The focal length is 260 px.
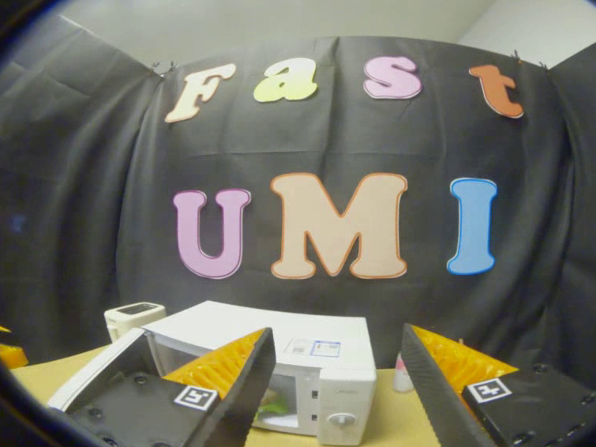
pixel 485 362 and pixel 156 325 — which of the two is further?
pixel 156 325

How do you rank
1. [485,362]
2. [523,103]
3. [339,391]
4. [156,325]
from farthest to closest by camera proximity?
[523,103] > [156,325] > [339,391] > [485,362]

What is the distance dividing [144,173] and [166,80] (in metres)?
0.526

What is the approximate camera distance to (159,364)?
363mm

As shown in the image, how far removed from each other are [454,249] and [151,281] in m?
0.976

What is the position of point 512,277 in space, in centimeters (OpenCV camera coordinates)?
(62.0, 18.5, 52.2)

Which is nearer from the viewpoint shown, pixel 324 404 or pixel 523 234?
pixel 324 404

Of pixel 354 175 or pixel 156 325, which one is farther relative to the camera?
pixel 354 175

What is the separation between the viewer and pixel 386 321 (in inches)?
23.94

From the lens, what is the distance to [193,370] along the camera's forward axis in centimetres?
9.2

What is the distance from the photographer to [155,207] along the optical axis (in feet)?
2.568

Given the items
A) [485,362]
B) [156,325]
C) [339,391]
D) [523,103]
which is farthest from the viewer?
[523,103]

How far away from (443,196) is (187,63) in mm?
1245

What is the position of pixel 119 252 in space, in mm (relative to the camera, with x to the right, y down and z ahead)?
(-725, 127, 815)

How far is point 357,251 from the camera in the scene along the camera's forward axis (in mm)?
630

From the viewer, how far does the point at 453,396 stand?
2.25 inches

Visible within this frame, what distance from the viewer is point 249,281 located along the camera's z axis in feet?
2.250

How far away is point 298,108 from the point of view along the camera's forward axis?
692 millimetres

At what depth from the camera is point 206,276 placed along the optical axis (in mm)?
708

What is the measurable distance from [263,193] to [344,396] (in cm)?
57.8

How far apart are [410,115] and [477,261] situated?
516 mm

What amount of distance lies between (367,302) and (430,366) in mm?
572

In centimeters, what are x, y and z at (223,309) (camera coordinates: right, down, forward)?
(-20.1, 25.2, 60.8)
